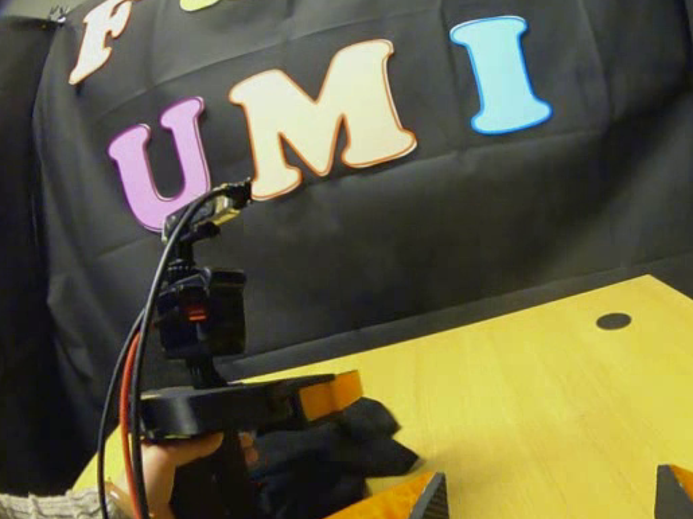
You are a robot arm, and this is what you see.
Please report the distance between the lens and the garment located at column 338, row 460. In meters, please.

0.402 m

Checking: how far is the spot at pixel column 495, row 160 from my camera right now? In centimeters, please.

83.0 cm

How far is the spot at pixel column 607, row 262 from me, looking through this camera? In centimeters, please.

82.9 cm

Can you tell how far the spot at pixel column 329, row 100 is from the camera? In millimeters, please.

882 mm

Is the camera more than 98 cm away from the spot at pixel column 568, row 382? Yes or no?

no

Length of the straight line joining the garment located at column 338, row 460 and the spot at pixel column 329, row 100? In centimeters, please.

76.1 cm

